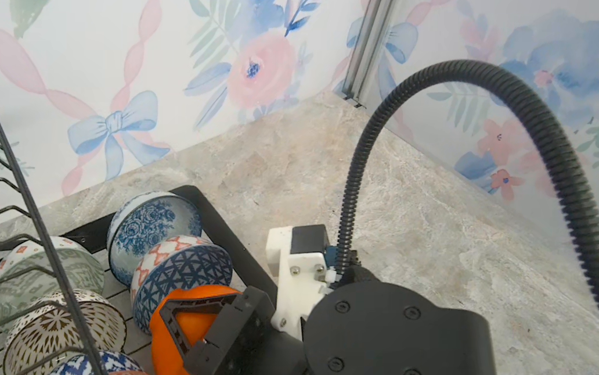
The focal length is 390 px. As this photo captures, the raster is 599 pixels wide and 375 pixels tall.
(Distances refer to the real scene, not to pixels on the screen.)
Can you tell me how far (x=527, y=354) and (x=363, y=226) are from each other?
0.224m

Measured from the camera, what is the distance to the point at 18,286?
0.298 meters

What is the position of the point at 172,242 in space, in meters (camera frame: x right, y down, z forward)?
(-0.123, 0.050, 0.358)

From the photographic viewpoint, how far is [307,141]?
0.717 m

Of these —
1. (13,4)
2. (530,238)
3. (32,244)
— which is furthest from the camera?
(530,238)

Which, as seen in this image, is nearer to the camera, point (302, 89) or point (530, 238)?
point (530, 238)

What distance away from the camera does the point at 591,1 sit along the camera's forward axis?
630mm

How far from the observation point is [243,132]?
27.64 inches

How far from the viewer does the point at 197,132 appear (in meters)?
0.665

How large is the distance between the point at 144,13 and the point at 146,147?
189 millimetres

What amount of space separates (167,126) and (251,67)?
17.0 centimetres

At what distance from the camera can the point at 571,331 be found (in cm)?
54.8

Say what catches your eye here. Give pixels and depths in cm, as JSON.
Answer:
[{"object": "grey-green patterned bowl", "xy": [37, 281], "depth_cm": 30.6}, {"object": "blue-and-white floral bowl", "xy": [151, 227], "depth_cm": 40.5}, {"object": "blue geometric bowl", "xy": [182, 274], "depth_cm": 34.8}]

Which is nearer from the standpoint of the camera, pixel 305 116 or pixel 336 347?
pixel 336 347

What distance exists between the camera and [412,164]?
2.371ft

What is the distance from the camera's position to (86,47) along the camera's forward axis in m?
0.457

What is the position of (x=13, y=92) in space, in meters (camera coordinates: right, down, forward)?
(-0.343, -0.112, 0.413)

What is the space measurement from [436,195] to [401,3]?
1.083 ft
